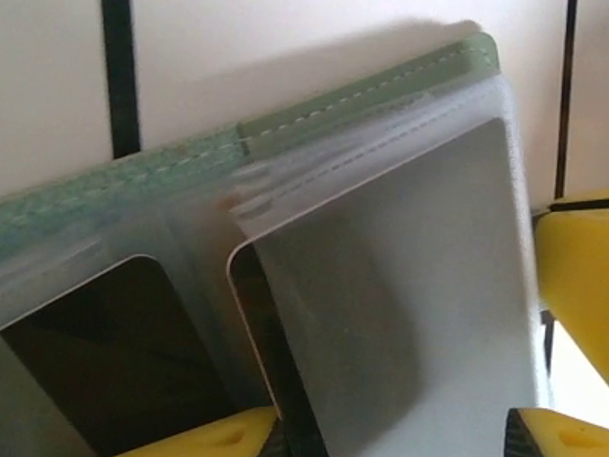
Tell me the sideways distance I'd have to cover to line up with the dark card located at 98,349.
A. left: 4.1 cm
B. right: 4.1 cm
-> A. left: 4.1 cm
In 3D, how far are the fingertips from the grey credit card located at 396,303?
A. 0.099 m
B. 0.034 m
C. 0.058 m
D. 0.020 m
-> D. 0.020 m
